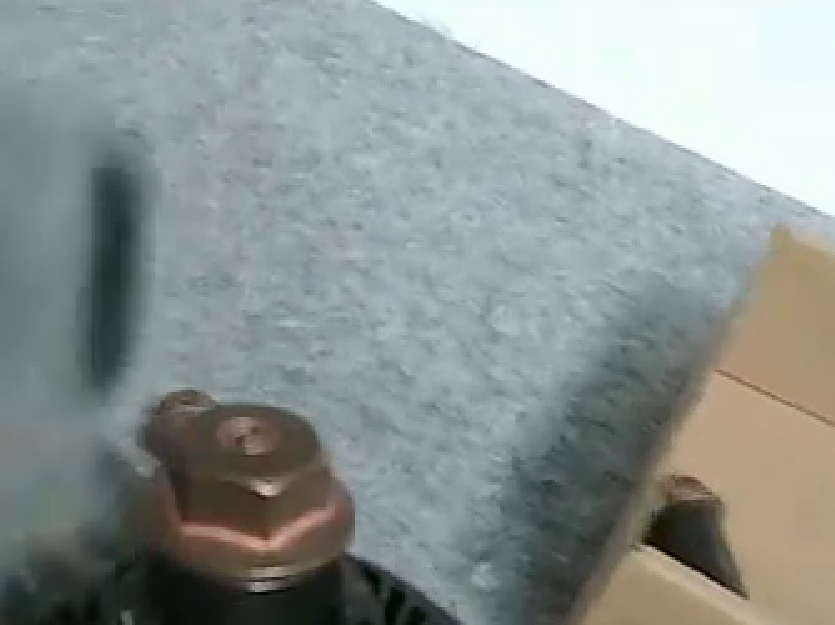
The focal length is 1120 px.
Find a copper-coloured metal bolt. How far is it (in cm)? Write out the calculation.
Location: (243, 506)
Edge pixels: (154, 478), (353, 515)
Apparent span = √((353 − 154)² + (515 − 478)²) = 202 px
True span ≈ 1.9 cm
Distance from the camera = focal length × true span ÷ apparent span = 1120 × 1.9 ÷ 202 = 10.5 cm
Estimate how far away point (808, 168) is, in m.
0.43
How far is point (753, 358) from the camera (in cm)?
33.0
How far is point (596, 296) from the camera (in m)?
0.36
